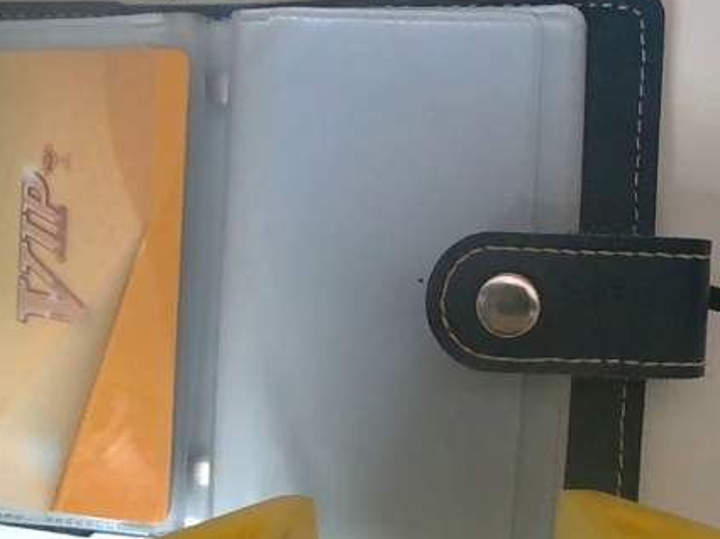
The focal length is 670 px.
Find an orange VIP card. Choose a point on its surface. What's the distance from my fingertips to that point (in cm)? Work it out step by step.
Where the fingertips would meet: pixel (436, 528), depth ~ 9.3 cm
Orange VIP card: pixel (46, 177), depth ~ 12.7 cm
Forward = object depth - fingertip depth = 12.7 - 9.3 = 3.4 cm
Right of the fingertips ~ -7.4 cm
Down from the fingertips ~ -5.4 cm
Distance = sqrt(forward**2 + right**2 + down**2) = sqrt(3.4**2 + (-7.4)**2 + (-5.4)**2) = 9.8 cm
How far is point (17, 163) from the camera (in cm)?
12.8
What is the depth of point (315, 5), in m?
0.126
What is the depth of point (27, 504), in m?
0.127
